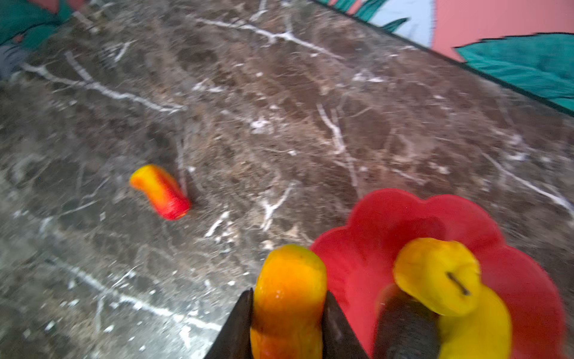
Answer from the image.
camera-to-long yellow fruit at 478,326 distance: 18 cm.
Euclidean the spot at 56,41–the long yellow fruit at 478,326: 68 cm.
the bumpy yellow fruit at 435,273 depth from viewpoint: 19 cm.
camera-to-spot at 369,261 distance: 24 cm.
spatial distance the spot at 490,304 to the bumpy yellow fruit at 435,273: 5 cm.
far object the spot at 490,304 vs the spot at 199,111: The spot at 199,111.
the spot at 410,322 depth (from camera): 20 cm.
distance from camera to the spot at 255,117: 30 cm.
